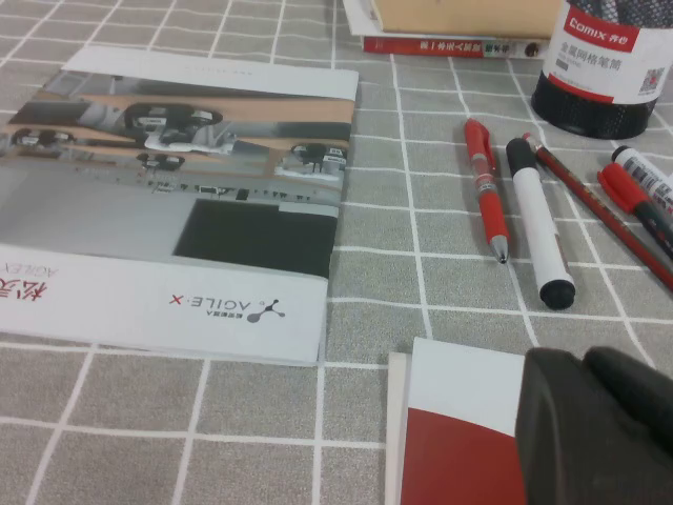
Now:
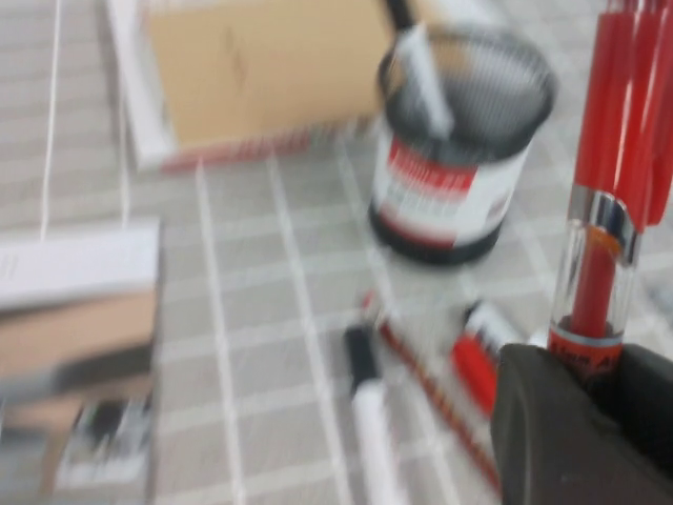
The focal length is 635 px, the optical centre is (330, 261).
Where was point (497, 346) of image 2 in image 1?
[642, 170]
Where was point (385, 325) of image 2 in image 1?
[541, 150]
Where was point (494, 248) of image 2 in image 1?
[643, 135]
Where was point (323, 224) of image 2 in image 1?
[492, 98]
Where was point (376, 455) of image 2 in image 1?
[534, 198]
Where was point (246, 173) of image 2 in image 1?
[431, 63]
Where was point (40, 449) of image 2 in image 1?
[263, 157]
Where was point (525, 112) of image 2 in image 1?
out of view
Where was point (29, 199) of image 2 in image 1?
[261, 47]
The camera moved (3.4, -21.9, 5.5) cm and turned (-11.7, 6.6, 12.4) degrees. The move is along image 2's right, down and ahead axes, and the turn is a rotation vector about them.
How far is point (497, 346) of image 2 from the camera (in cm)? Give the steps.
Same point in image 1: (642, 170)
Lens distortion: small
Corrected for the turn = (642, 170) rotated by (11.7, -6.6, -12.4) degrees = (531, -19)
Shift in y = -19 - 346 = -365 px
Pixels from centre = -19 - 261 = -280 px
Depth = (focal length × move down - pixels from centre × move ahead) / shift = (635 × (-21.9) - (-280) × 5.5) / (-365) = (-13906.5 - (-1540)) / (-365) = -12366.5 / (-365) = 33.9 cm
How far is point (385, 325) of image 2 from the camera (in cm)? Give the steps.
Same point in image 1: (541, 150)
Lens distortion: small
Corrected for the turn = (541, 150) rotated by (11.7, -6.6, -12.4) degrees = (430, -22)
Shift in y = -22 - 325 = -347 px
Pixels from centre = -22 - 261 = -283 px
Depth = (focal length × move down - pixels from centre × move ahead) / shift = (635 × (-21.9) - (-283) × 5.5) / (-347) = (-13906.5 - (-1556.5)) / (-347) = -12350 / (-347) = 35.6 cm
